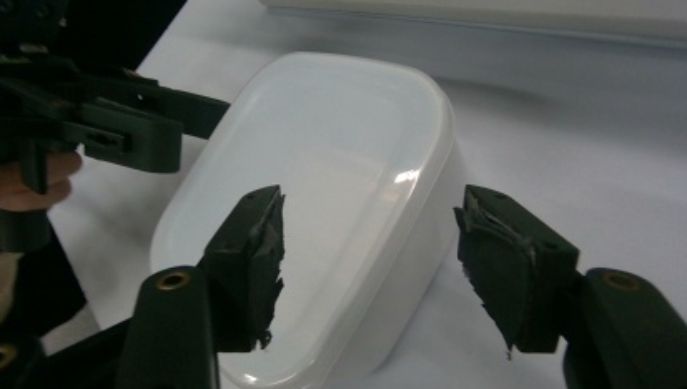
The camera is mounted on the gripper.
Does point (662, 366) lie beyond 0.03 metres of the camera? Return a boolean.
True

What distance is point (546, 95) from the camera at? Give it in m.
About 0.171 metres

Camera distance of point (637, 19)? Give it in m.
About 0.149 metres

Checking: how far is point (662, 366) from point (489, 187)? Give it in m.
About 0.125 metres

